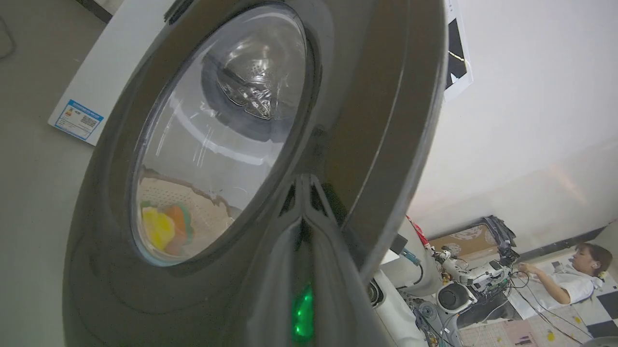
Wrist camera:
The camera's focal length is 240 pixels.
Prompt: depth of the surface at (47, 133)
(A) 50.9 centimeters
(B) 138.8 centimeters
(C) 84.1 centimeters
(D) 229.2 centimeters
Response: (A)

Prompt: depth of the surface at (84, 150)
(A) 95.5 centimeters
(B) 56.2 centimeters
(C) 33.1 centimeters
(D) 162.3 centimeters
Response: (B)

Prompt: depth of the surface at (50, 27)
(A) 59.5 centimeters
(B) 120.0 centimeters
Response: (A)

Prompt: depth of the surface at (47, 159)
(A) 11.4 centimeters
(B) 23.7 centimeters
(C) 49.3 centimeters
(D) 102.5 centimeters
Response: (C)

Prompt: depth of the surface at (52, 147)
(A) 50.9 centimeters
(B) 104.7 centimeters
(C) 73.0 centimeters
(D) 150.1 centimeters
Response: (A)

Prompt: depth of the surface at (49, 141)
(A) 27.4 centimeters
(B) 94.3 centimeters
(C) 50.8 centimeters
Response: (C)

